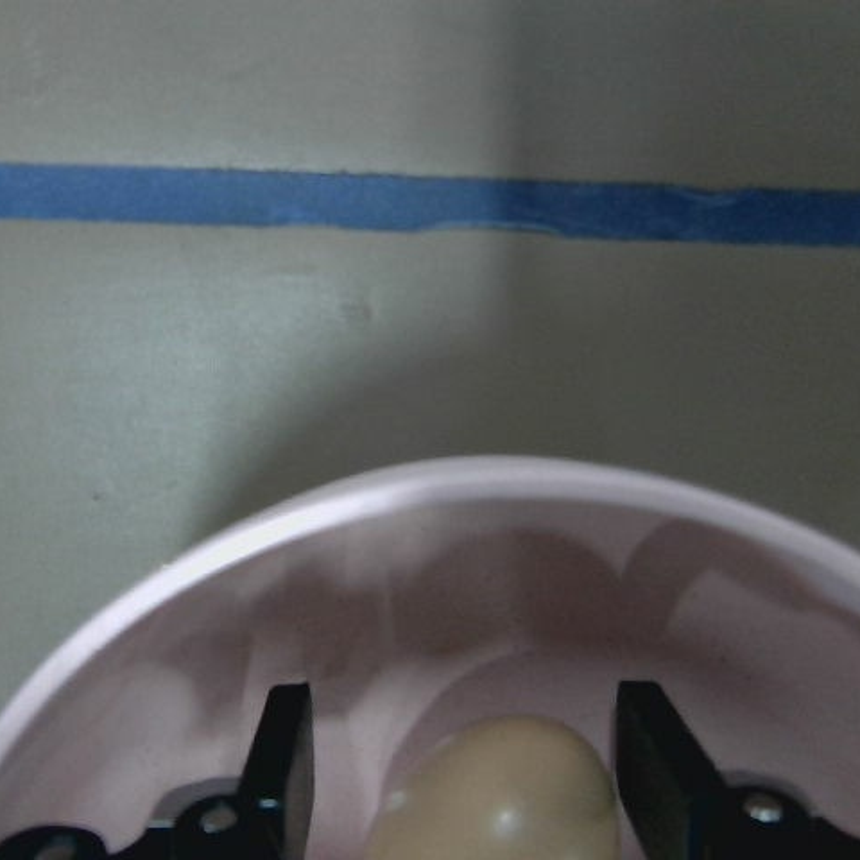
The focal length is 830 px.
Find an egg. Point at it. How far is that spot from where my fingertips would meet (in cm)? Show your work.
Where the fingertips would meet: pixel (461, 731), depth ≈ 16.0 cm
Egg: pixel (513, 789), depth ≈ 14.8 cm
Ahead = object depth - fingertip depth = 14.8 - 16.0 = -1.2 cm
Right of the fingertips ≈ 0.8 cm
Down from the fingertips ≈ 0.6 cm
Distance = √(ahead² + right² + down²) = √((-1.2)² + 0.8² + 0.6²) = 1.6 cm
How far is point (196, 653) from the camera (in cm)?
16.8
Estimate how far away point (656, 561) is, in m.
0.163
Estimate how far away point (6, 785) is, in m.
0.177
